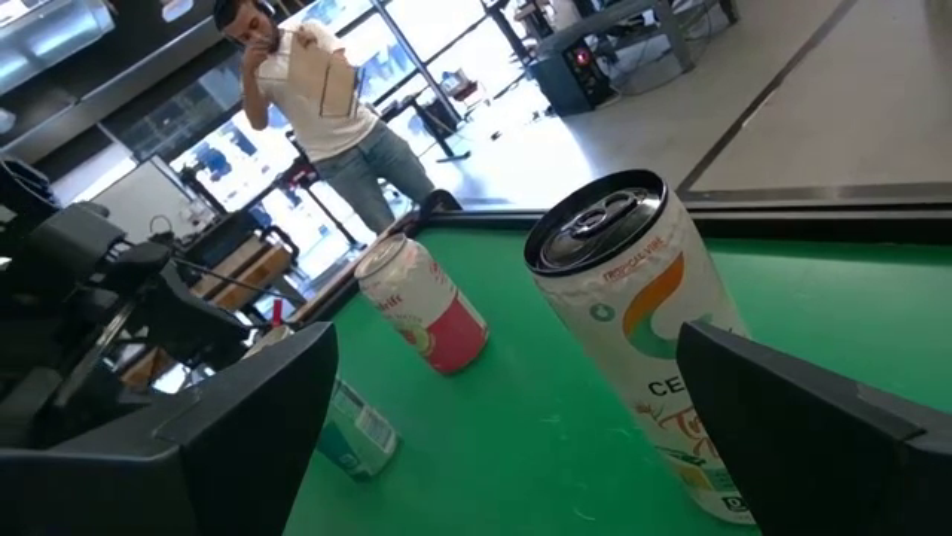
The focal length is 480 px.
If the next step is grabbing the pink-and-white can at pixel [411, 291], which way, right or left in the camera image, should the gripper head?
a) right b) left
b)
Would it be correct to say the tall white can at pixel [619, 262] sits farther from the lens than the pink-and-white can at pixel [411, 291]?
a) yes b) no
b)
Viewing this image upside down (turned, not mirrored), which side of the tall white can at pixel [619, 262] is the pink-and-white can at pixel [411, 291] on, left or right?
a) left b) right
b)
